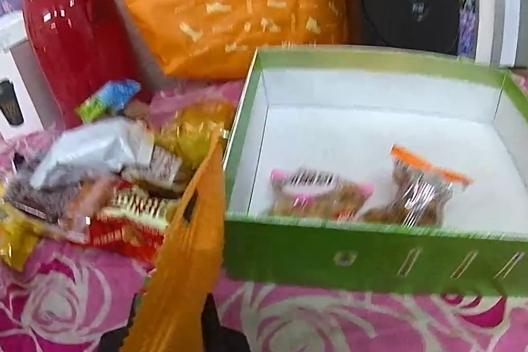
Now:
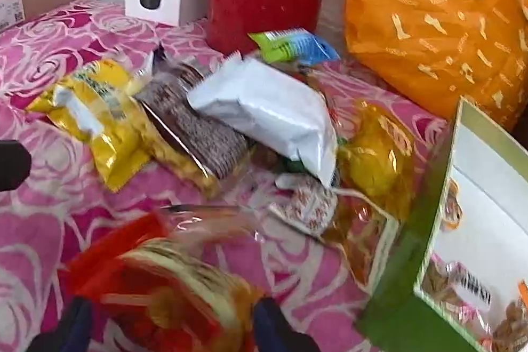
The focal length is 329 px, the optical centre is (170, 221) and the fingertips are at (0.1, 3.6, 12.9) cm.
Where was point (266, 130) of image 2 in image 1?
[86, 167]
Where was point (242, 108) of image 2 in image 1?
[63, 165]
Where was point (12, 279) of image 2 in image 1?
out of view
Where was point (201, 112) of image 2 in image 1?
[48, 187]
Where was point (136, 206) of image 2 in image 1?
[37, 273]
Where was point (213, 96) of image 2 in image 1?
[45, 171]
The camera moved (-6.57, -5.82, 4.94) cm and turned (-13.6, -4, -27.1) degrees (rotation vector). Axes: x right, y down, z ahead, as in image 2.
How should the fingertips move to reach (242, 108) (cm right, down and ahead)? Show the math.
Same point in image 1: (63, 165)
Lens distortion: too large to triangulate
Depth ≈ 17.7 cm
Right of the camera ≈ 4.1 cm
Down from the camera ≈ -6.5 cm
From the fingertips = (right, down, depth) - fingertips = (4.1, -6.5, 17.7) - (0.1, 3.6, 12.9) = (4.0, -10.1, 4.8) cm
Between the fingers? no
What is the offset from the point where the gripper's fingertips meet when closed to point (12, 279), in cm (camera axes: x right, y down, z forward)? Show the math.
Same point in image 1: out of view, so can't triangulate
Depth ≈ 18.4 cm
Right of the camera ≈ -9.8 cm
Down from the camera ≈ 3.6 cm
From the fingertips = (right, down, depth) - fingertips = (-9.8, 3.6, 18.4) - (0.1, 3.6, 12.9) = (-9.9, 0.0, 5.5) cm
Between the fingers? no
